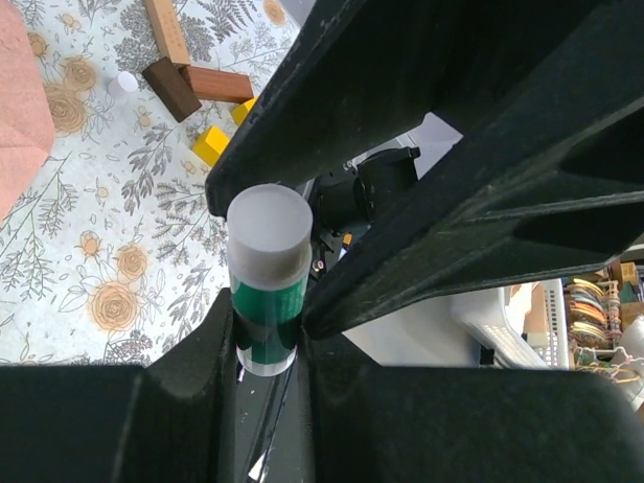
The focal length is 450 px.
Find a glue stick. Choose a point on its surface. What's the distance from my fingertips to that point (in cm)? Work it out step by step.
Where the fingertips would meet: pixel (272, 293), depth ≈ 14.9 cm
Glue stick: pixel (269, 211), depth ≈ 9.2 cm
Forward = object depth − fingertip depth = 9.2 − 14.9 = -5.7 cm
Right of the fingertips ≈ 0.0 cm
Down from the fingertips ≈ -2.4 cm
Distance = √(forward² + right² + down²) = √((-5.7)² + 0.0² + (-2.4)²) = 6.2 cm
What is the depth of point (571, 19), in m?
0.098
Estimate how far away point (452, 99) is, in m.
0.132
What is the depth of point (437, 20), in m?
0.108
